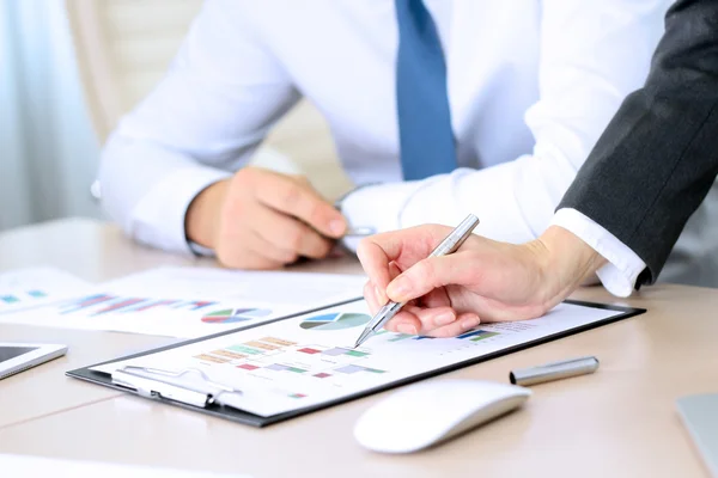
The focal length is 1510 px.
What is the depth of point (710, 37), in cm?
106.5
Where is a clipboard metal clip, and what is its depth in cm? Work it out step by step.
Position in the image: (172, 385)
Edge pixels: (113, 375), (241, 394)
Apparent span = √((241 - 113)² + (394 - 375)²) = 129 px
True span ≈ 7.7 cm
Depth = focal length · true span / apparent span = 1510 · 7.7 / 129 = 90.1 cm
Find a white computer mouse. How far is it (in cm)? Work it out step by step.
Position in the image: (433, 412)
Edge pixels: (354, 434), (527, 388)
Apparent span = √((527 - 354)² + (434 - 388)²) = 179 px
True span ≈ 9.3 cm
Depth = focal length · true span / apparent span = 1510 · 9.3 / 179 = 78.5 cm
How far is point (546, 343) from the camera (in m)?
0.960
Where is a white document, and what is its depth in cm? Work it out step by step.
Position in the image: (334, 362)
Edge pixels: (97, 369), (625, 312)
Apparent span = √((625 - 97)² + (369 - 312)²) = 531 px
True span ≈ 33.4 cm
Depth = focal length · true span / apparent span = 1510 · 33.4 / 531 = 95.0 cm
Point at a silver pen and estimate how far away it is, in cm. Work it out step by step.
Position in the image: (437, 252)
Edge pixels: (354, 347), (475, 216)
Apparent span = √((475 - 354)² + (347 - 216)²) = 178 px
True span ≈ 11.7 cm
Depth = focal length · true span / apparent span = 1510 · 11.7 / 178 = 99.3 cm
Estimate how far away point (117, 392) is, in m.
0.930
